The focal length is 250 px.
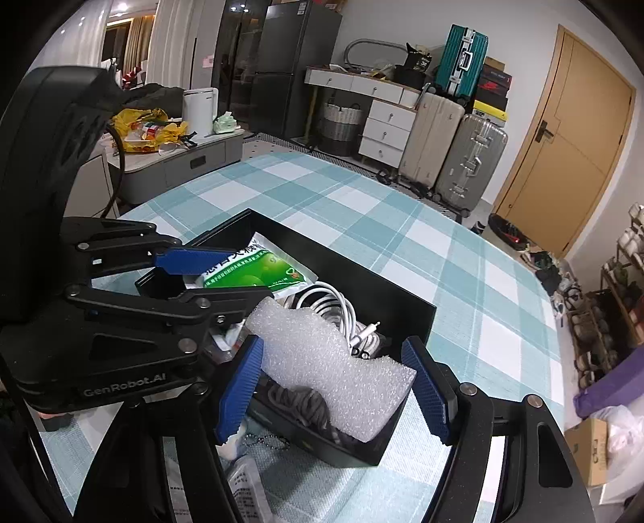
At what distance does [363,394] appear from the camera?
0.305ft

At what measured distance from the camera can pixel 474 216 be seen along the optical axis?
1675 mm

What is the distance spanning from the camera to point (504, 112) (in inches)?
43.27

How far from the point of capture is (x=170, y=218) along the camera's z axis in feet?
0.927

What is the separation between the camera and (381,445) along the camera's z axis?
0.097 m

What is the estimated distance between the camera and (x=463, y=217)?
1.594 metres

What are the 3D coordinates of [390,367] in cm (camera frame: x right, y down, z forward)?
(2.4, 3.7, 9.7)

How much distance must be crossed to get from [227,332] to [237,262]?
0.048m

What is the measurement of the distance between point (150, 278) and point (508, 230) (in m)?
1.383

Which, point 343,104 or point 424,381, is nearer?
point 424,381

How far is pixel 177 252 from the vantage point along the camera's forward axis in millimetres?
126

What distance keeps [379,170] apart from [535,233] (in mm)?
1591

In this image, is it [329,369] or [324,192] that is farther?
[324,192]

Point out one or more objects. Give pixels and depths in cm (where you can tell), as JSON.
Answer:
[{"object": "sachet", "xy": [258, 274], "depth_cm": 15.2}, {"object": "coiled white cable", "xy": [342, 310]}]

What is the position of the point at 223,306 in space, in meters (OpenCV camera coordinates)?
(-0.053, 0.013, 0.110)

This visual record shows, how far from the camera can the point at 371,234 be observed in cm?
34.9

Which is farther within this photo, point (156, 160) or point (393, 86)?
point (393, 86)

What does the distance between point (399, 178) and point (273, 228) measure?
179.2cm
